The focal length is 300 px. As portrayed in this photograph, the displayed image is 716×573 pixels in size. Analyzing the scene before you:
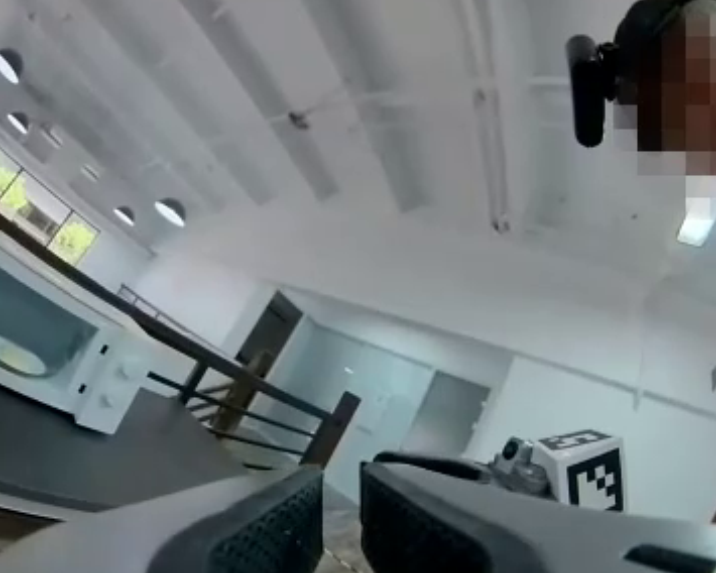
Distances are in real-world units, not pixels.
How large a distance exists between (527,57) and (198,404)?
436.2 centimetres

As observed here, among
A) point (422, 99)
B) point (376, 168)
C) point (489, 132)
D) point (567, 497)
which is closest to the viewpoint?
point (567, 497)

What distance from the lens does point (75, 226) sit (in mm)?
5334

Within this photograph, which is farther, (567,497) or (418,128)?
(418,128)

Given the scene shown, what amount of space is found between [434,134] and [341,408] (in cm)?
289.8

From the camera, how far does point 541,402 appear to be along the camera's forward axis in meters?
2.182

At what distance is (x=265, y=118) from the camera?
3.648 metres

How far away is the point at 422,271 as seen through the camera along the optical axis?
3346mm

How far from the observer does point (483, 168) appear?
2.630 metres

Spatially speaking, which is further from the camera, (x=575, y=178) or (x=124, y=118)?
(x=124, y=118)

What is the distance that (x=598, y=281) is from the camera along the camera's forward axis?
2480 millimetres

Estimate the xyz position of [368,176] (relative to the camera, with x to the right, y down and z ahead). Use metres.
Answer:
(0.141, -1.480, 4.022)

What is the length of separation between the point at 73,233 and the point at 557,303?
8746mm

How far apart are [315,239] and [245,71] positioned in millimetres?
2412

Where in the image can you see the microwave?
(33,333)

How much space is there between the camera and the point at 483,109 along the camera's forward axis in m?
2.183

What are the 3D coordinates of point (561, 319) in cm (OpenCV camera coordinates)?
(181.0, 26.7, 244.1)

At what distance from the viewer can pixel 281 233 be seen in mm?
4853
